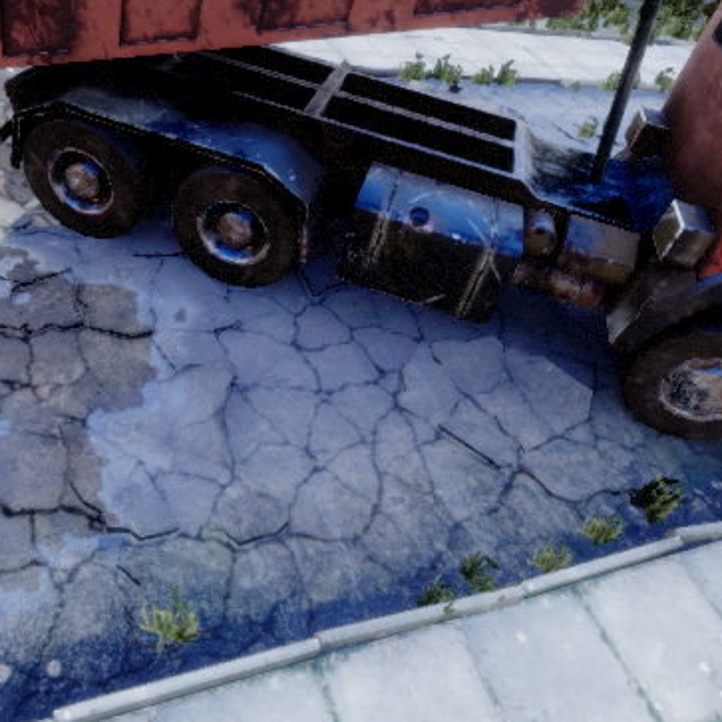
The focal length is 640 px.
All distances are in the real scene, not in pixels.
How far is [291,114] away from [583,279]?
9.79ft

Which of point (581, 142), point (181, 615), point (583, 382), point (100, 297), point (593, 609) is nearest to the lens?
point (181, 615)

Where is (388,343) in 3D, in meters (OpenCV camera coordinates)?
(0.24, -0.21, 6.27)

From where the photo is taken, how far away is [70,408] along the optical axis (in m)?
4.80

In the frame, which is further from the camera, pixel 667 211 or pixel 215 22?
pixel 667 211

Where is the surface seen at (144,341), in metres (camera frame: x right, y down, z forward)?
(-1.94, -0.19, 5.46)

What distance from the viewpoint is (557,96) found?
12.5 metres

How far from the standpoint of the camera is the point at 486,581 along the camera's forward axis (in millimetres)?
4587

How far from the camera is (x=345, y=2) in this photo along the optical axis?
410cm

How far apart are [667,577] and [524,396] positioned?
1.78 meters

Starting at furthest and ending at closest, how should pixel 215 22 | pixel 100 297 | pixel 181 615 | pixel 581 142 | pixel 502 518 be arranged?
pixel 581 142
pixel 100 297
pixel 502 518
pixel 215 22
pixel 181 615

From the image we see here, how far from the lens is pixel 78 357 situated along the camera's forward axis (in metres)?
5.15

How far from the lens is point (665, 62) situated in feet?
52.6

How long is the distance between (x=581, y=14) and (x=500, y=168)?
1419cm

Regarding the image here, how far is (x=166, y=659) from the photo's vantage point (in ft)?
12.6

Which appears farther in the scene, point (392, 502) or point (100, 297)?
point (100, 297)

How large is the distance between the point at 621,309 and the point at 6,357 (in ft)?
17.0

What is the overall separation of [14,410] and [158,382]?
3.56 ft

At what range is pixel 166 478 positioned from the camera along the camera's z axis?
4.63 meters

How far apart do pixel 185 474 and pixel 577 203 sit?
159 inches

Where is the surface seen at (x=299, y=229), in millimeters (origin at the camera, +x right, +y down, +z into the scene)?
(-566, -1185, 5530)

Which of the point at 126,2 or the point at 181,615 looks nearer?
the point at 181,615

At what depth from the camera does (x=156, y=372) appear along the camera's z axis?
526 centimetres
